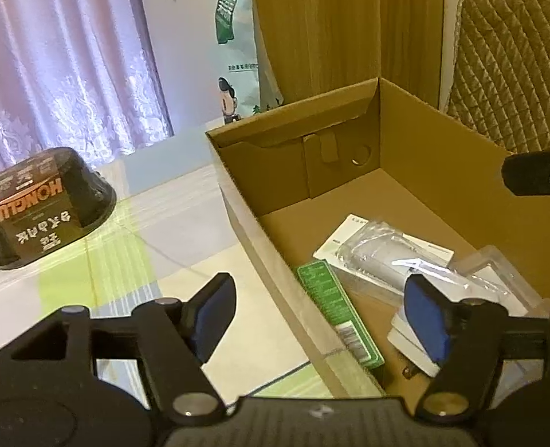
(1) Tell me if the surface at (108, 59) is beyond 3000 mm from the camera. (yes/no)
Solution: no
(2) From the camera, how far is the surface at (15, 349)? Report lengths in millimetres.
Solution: 74 mm
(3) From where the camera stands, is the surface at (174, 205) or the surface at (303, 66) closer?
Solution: the surface at (174, 205)
